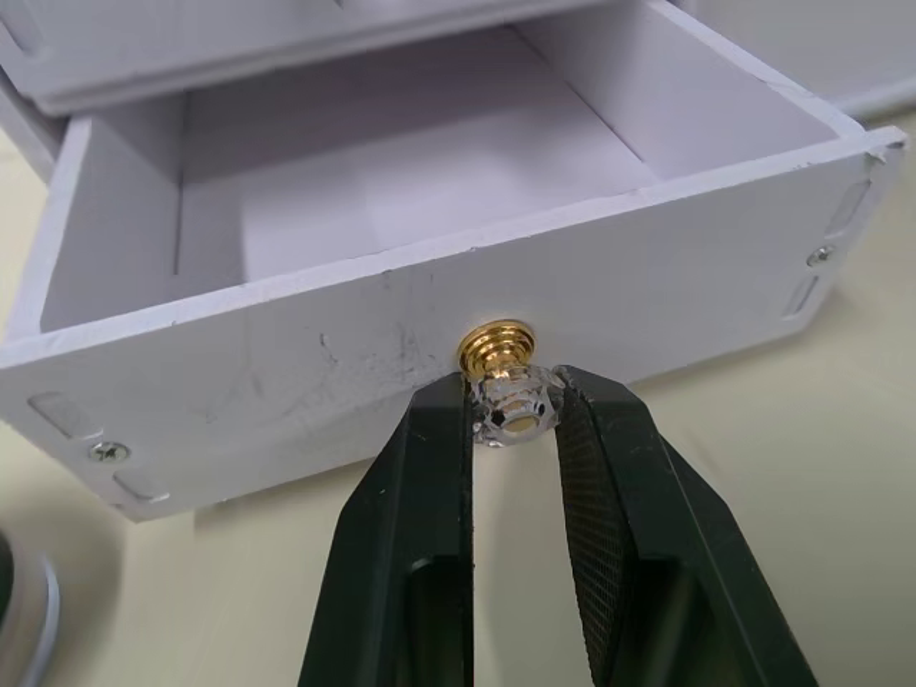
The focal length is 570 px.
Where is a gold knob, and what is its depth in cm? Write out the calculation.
Location: (501, 344)
Edge pixels: (460, 362), (532, 335)
Apparent size = sqrt((532 - 460)**2 + (362 - 335)**2) = 77 px
True size ~ 1.3 cm
Depth = focal length * true size / apparent size = 570 * 1.3 / 77 = 9.6 cm
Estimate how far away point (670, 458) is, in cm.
6.9
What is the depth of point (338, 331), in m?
0.087
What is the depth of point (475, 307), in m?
0.090
